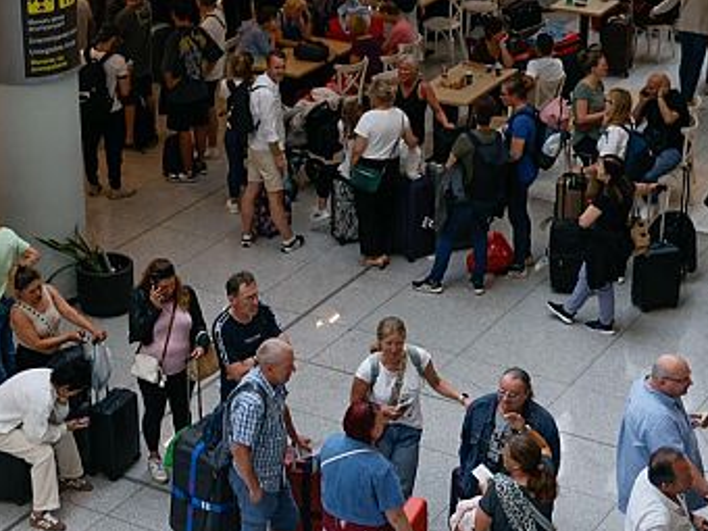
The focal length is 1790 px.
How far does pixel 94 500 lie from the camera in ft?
30.6

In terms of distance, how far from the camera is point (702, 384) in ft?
35.0

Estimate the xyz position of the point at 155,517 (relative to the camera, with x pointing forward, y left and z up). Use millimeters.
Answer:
(9160, 1021, -1295)

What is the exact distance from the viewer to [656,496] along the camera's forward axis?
6960mm

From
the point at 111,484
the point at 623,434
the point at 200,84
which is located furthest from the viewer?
the point at 200,84

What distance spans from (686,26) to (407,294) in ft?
14.9

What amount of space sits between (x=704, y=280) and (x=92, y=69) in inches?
181

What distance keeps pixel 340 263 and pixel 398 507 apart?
17.2ft

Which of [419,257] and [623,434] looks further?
[419,257]

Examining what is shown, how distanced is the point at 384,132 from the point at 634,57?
5.67 metres

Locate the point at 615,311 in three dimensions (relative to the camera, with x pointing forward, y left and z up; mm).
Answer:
(11658, -1673, -294)

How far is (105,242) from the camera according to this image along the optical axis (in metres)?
12.7

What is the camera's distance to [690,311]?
11693mm

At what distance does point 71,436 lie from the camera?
9246 mm

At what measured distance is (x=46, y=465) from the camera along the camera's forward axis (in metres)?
8.91

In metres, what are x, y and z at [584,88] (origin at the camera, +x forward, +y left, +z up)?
(12.30, -1.56, 1.20)

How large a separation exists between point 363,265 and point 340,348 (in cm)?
142

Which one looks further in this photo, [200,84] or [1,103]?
[200,84]

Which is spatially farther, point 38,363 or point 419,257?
point 419,257

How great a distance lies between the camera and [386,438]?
850cm

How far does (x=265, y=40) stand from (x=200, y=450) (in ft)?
19.7

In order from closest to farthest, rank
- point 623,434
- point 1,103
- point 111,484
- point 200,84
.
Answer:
point 623,434 → point 111,484 → point 1,103 → point 200,84

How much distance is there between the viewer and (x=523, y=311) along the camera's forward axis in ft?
38.4
